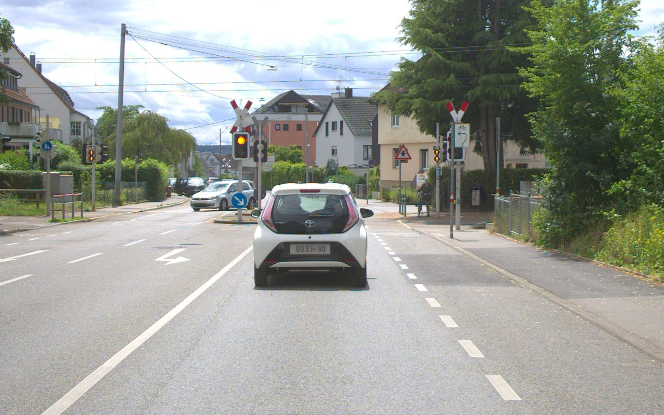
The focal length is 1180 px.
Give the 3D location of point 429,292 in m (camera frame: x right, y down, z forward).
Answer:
(1.35, 1.20, 16.09)

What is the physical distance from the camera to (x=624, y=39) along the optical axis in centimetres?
2502

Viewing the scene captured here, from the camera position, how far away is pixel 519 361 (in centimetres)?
1011

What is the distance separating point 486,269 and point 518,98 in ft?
99.5

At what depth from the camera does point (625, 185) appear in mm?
24452

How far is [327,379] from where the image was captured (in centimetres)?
917

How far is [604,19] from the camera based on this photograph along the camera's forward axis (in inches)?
948

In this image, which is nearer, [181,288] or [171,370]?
[171,370]

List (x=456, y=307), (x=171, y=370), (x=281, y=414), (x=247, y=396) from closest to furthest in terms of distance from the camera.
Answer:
(x=281, y=414)
(x=247, y=396)
(x=171, y=370)
(x=456, y=307)

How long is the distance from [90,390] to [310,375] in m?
1.70

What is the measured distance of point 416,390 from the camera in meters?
8.69

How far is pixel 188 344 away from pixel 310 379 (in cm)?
210

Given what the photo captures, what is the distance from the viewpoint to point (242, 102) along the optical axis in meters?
42.5

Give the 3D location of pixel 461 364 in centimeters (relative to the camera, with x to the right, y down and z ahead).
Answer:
(110, 133, 983)

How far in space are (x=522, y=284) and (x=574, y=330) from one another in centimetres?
526

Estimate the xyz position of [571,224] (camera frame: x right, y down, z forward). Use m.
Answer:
(5.06, 0.44, 24.84)

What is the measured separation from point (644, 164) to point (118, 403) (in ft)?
51.0

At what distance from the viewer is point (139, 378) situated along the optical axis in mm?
8952

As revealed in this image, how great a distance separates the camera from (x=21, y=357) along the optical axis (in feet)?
33.1

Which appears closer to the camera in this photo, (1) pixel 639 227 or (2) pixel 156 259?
(1) pixel 639 227

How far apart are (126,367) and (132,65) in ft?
188

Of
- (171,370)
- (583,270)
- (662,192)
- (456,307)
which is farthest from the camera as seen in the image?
(662,192)
